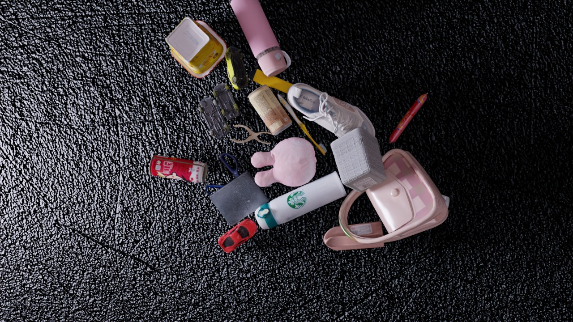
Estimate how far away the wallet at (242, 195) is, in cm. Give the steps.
Edge pixels: (220, 212), (258, 186)
Physical size across the view ≈ 11.7 cm
Size in the image = √((258 - 220)² + (212 - 186)²) = 46 px
Focal length ≈ 410 px
Depth = focal length · physical size / size in the image = 410 · 11.7 / 46 = 104.3 cm
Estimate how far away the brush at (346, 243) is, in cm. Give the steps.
Edge pixels: (323, 240), (382, 233)
Physical size across the view ≈ 14.6 cm
Size in the image = √((382 - 323)² + (240 - 233)²) = 59 px
Depth = focal length · physical size / size in the image = 410 · 14.6 / 59 = 101.5 cm
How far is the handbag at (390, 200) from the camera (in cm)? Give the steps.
Edge pixels: (347, 236), (427, 173)
Physical size across the view ≈ 23.6 cm
Size in the image = √((427 - 347)² + (236 - 173)²) = 102 px
Depth = focal length · physical size / size in the image = 410 · 23.6 / 102 = 94.9 cm
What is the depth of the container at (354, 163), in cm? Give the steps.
Edge pixels: (350, 131), (368, 188)
Physical size across the view ≈ 14.0 cm
Size in the image = √((368 - 350)² + (188 - 131)²) = 60 px
Depth = focal length · physical size / size in the image = 410 · 14.0 / 60 = 95.7 cm
